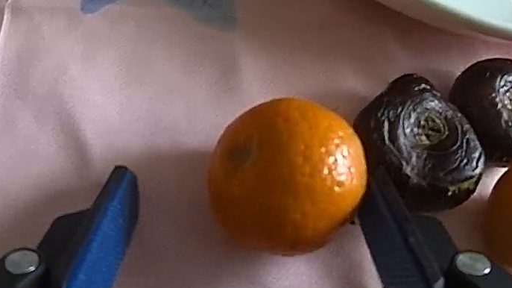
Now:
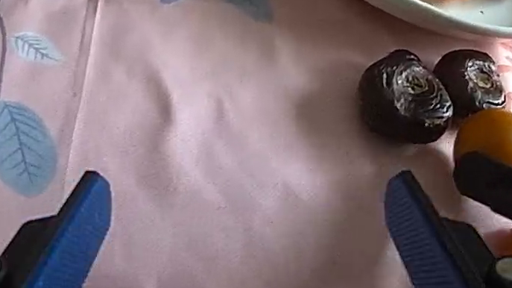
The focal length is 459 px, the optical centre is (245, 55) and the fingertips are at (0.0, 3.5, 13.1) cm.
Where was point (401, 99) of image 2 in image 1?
[413, 159]
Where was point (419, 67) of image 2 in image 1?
[434, 100]
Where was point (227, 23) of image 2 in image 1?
[172, 35]
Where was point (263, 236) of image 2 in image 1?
out of view
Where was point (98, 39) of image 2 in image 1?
[0, 70]
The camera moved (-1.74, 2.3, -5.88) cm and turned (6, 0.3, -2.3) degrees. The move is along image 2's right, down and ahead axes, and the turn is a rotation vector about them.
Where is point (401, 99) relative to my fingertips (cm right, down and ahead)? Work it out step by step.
Same point in image 1: (413, 159)
Lens distortion: noticeable, but triangulation still works here
Corrected for the turn = (413, 159) rotated by (-6, -0.3, 2.3) degrees = (410, 218)
Disparity in y = 218 - 99 = 119 px
Pixels from centre = 218 - 55 = 163 px
Depth = (focal length * move down - pixels from centre * move ahead) / disparity = (459 * 2.3 - 163 * (-5.88)) / 119 = (1055.7 - (-958.44)) / 119 = 2014.14 / 119 = 16.9 cm
Right of the camera ~ 6.0 cm
Down from the camera ~ 1.7 cm
From the fingertips = (right, down, depth) - fingertips = (6.0, 1.7, 16.9) - (0.0, 3.5, 13.1) = (6.0, -1.8, 3.8) cm
Would closing now pinch that exact spot? no
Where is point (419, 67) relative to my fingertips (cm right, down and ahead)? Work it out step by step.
Same point in image 1: (434, 100)
Lens distortion: noticeable, but triangulation still works here
Corrected for the turn = (434, 100) rotated by (-6, -0.3, 2.3) degrees = (431, 157)
Disparity in y = 157 - 67 = 90 px
Pixels from centre = 157 - 55 = 102 px
Depth = (focal length * move down - pixels from centre * move ahead) / disparity = (459 * 2.3 - 102 * (-5.88)) / 90 = (1055.7 - (-599.76)) / 90 = 1655.46 / 90 = 18.4 cm
Right of the camera ~ 7.4 cm
Down from the camera ~ 0.5 cm
From the fingertips = (right, down, depth) - fingertips = (7.4, 0.5, 18.4) - (0.0, 3.5, 13.1) = (7.4, -3.0, 5.3) cm
Would closing now pinch that exact spot? no
